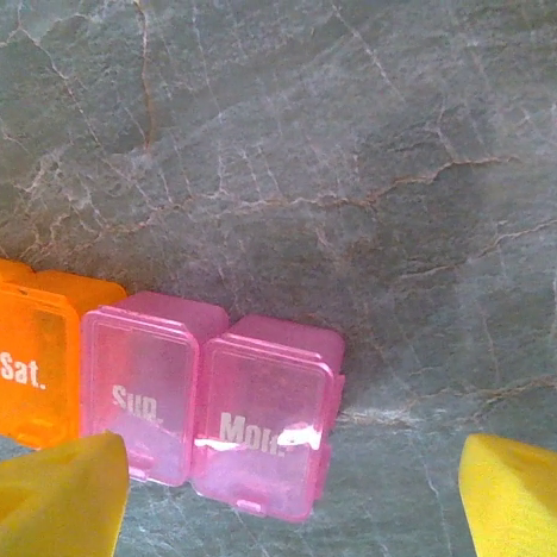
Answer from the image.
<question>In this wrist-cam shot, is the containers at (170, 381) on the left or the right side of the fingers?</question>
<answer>left</answer>
